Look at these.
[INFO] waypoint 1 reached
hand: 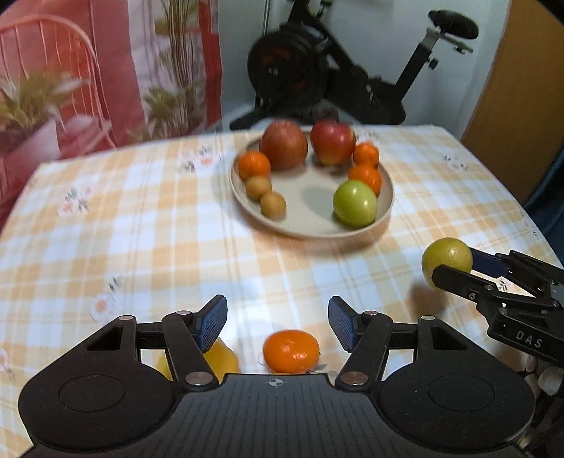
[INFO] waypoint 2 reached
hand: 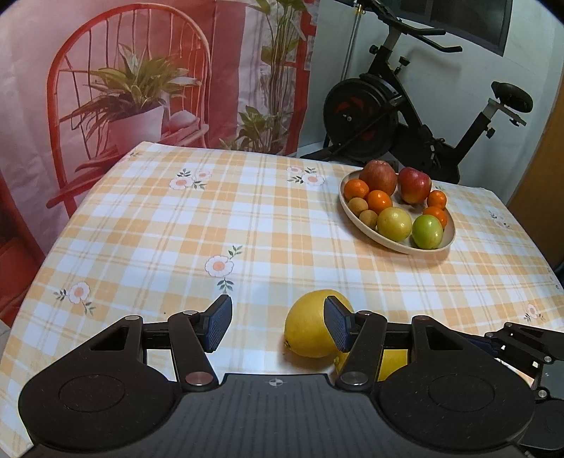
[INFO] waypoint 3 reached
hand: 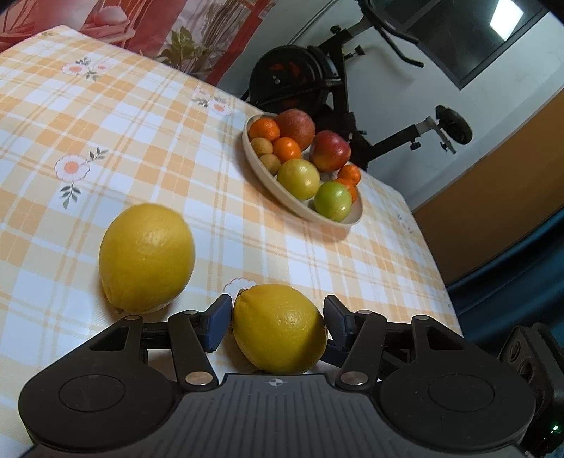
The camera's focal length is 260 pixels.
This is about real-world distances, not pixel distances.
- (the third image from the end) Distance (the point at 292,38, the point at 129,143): 88.8 centimeters
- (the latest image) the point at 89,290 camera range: 12.8 centimeters
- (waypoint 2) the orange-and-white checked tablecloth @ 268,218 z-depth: 34.6 centimeters
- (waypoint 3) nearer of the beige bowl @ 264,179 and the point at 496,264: The beige bowl @ 264,179
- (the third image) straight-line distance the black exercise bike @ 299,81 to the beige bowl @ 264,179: 115.0 centimeters
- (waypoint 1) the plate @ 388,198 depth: 28.6 centimeters
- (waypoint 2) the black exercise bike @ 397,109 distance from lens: 110.0 centimeters
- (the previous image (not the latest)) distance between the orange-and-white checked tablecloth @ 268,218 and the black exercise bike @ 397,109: 115.3 centimeters
